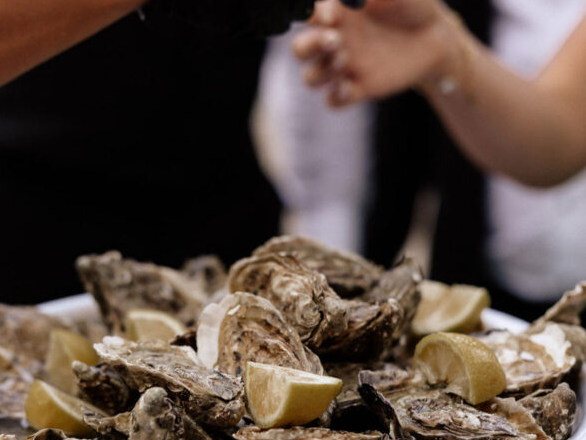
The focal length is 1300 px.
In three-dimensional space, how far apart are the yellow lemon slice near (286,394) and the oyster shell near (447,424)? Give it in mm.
115mm
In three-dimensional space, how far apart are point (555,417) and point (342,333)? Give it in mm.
147mm
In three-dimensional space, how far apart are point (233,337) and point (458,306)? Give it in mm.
218mm
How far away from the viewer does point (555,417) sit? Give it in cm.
83.6cm
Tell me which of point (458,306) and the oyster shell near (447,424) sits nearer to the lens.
The oyster shell near (447,424)
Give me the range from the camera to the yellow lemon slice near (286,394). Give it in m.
0.759m
